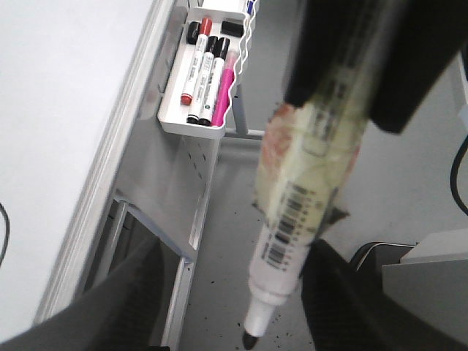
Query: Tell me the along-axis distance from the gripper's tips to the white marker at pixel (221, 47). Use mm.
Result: Estimated 420 mm.
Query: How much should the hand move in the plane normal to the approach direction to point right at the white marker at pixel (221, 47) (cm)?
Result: Move 1.1 cm to the left and 4.5 cm up.
